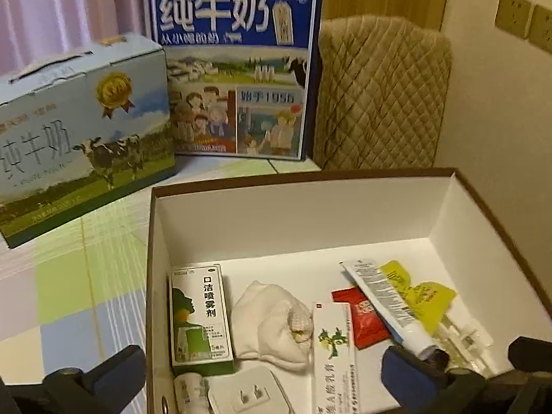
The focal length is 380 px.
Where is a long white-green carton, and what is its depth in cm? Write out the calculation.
Location: (334, 364)
Edge pixels: (313, 362), (356, 359)
Apparent size = sqrt((356 - 313)**2 + (362 - 359)**2) = 43 px
True size ~ 4.0 cm
Depth = focal length * true size / apparent size = 380 * 4.0 / 43 = 35.3 cm
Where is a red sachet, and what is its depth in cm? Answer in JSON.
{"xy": [362, 316], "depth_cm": 37.6}
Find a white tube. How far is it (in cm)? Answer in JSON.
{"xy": [388, 303], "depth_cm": 37.2}
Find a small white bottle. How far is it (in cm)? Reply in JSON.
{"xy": [194, 400], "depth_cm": 31.3}
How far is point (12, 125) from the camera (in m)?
0.346
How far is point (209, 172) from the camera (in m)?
0.564
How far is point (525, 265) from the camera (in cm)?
30.9
